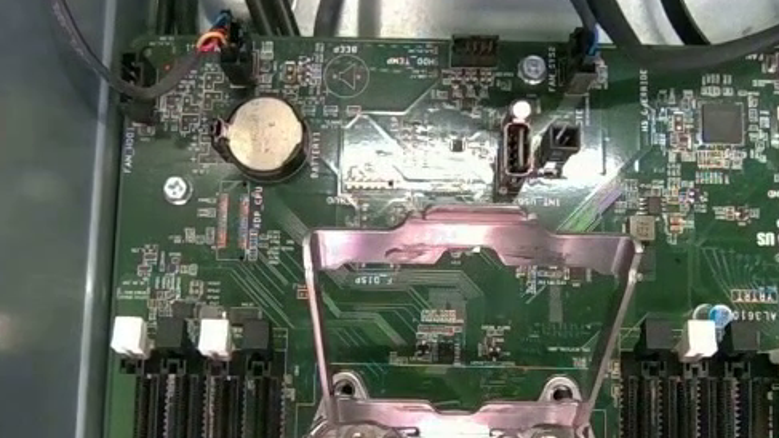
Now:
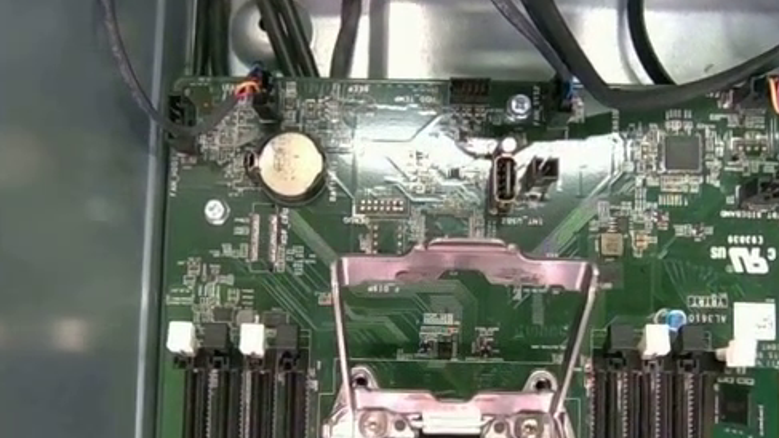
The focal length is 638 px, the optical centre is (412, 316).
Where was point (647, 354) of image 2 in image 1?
[689, 355]
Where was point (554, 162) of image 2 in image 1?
[574, 131]
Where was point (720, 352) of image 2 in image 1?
[775, 354]
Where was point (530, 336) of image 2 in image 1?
[546, 336]
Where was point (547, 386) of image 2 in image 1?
[568, 395]
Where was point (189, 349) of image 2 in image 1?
[138, 349]
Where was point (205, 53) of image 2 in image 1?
[170, 14]
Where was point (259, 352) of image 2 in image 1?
[223, 353]
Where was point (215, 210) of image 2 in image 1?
[176, 188]
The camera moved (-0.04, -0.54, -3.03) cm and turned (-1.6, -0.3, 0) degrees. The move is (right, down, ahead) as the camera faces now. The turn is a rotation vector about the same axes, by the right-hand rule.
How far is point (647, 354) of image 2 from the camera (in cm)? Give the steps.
In image 1: (689, 355)
Lens distortion: small
Corrected for the turn = (689, 355) rotated by (1.6, 0.3, 0) degrees = (693, 337)
Shift in x = 693 - 647 = 46 px
Pixels from centre = 693 - 412 = 281 px
Depth = (focal length · move right - pixels from centre · move ahead) / shift = (638 · (-0.04) - 281 · (-3.03)) / 46 = (-25.52 - (-851.43)) / 46 = 825.91 / 46 = 18.0 cm
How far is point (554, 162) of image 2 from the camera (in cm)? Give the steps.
In image 1: (574, 131)
Lens distortion: small
Corrected for the turn = (574, 131) rotated by (1.6, 0.3, 0) degrees = (579, 111)
Shift in y = 111 - 162 = -51 px
Pixels from centre = 111 - 316 = -205 px
Depth = (focal length · move down - pixels from centre · move ahead) / shift = (638 · (-0.54) - (-205) · (-3.03)) / (-51) = (-344.52 - 621.15) / (-51) = -965.67 / (-51) = 18.9 cm
